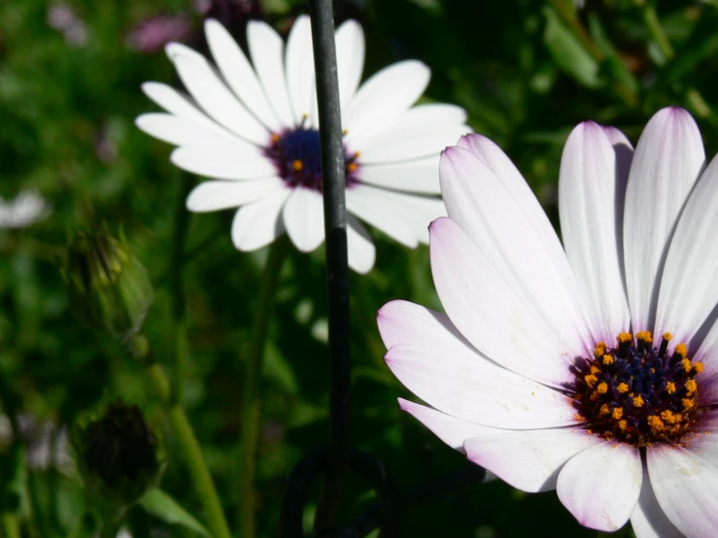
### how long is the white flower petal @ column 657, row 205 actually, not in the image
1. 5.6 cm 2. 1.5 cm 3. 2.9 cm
3

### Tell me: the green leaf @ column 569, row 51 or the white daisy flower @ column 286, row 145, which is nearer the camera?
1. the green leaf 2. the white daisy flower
2

